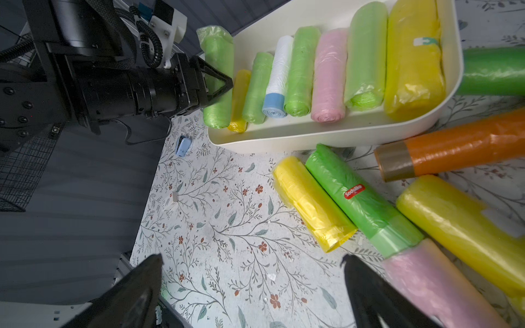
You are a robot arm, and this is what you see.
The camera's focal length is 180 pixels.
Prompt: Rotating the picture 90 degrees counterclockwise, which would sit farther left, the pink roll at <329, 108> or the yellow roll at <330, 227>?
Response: the pink roll

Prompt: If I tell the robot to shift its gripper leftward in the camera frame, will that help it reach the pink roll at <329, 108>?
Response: no

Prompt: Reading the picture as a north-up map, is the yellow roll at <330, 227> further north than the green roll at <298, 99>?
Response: no

